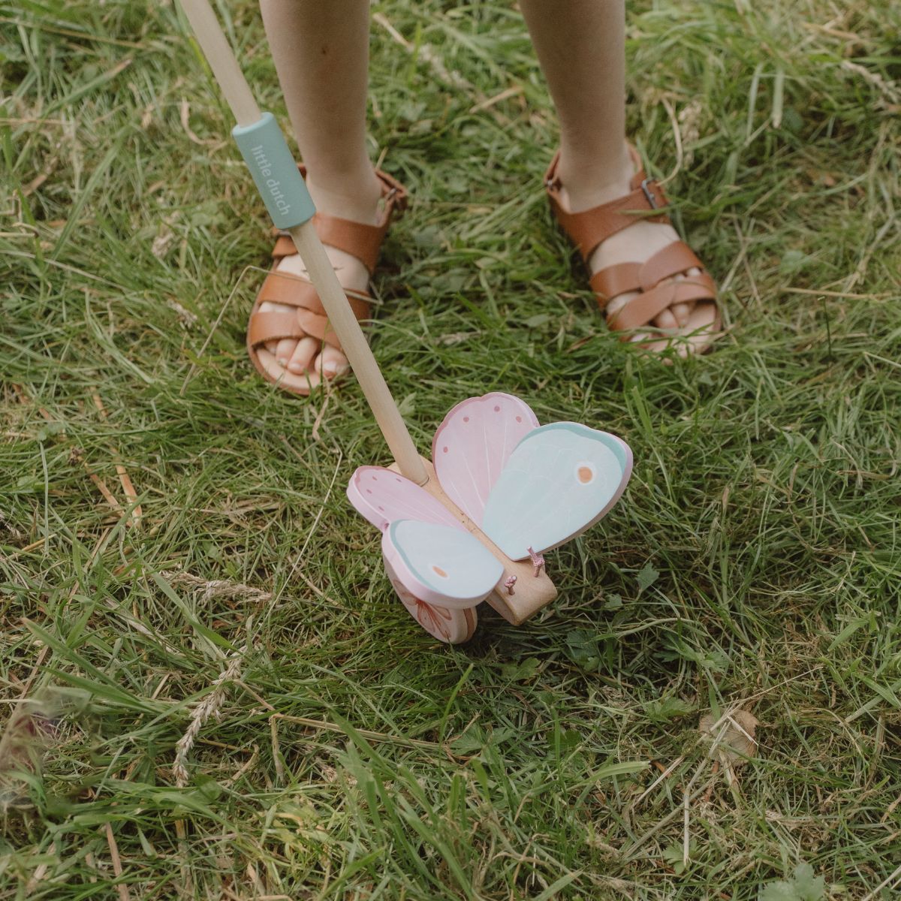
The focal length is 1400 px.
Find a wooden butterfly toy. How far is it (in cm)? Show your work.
Position in the image: (490, 512)
Opposite edges: (390, 580), (607, 433)
Apparent span = √((607 − 390)² + (580 − 433)²) = 262 px
Actual span ≈ 15.7 cm
Depth = focal length × actual span / apparent span = 1400 × 15.7 / 262 = 83.9 cm
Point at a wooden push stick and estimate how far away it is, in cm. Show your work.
Position in the image: (359, 353)
Opposite edges: (299, 225), (420, 483)
Apparent span = √((420 − 299)² + (483 − 225)²) = 285 px
Actual span ≈ 17.0 cm
Depth = focal length × actual span / apparent span = 1400 × 17.0 / 285 = 83.5 cm
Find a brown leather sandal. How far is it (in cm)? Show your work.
Position in the image: (308, 296)
Opposite edges: (260, 373), (389, 176)
Apparent span = √((389 − 260)² + (373 − 176)²) = 235 px
Actual span ≈ 17.2 cm
Depth = focal length × actual span / apparent span = 1400 × 17.2 / 235 = 102.5 cm
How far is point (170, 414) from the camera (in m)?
1.000
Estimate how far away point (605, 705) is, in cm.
87.4
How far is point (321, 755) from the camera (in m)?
0.862
